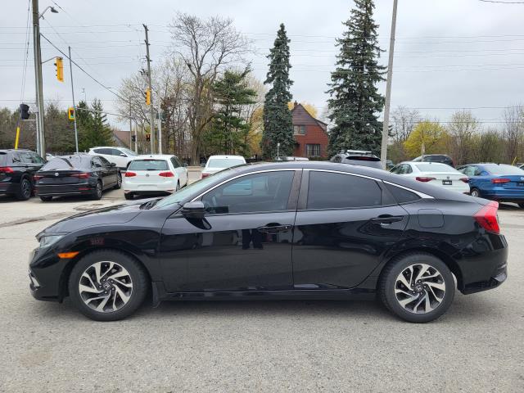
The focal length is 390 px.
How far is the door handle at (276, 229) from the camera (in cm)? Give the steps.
Endpoints: (258, 230), (292, 228)
Physical size: about 28.6 cm
Apparent size = sqrt((292 - 258)^2 + (230 - 228)^2) = 34 px
Depth = focal length * physical size / apparent size = 390 * 28.6 / 34 = 328.1 cm
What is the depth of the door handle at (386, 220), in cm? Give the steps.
Endpoints: (370, 219), (403, 219)
Physical size: about 28.1 cm
Apparent size = 403 - 370 = 33 px
Depth = focal length * physical size / apparent size = 390 * 28.1 / 33 = 332.1 cm
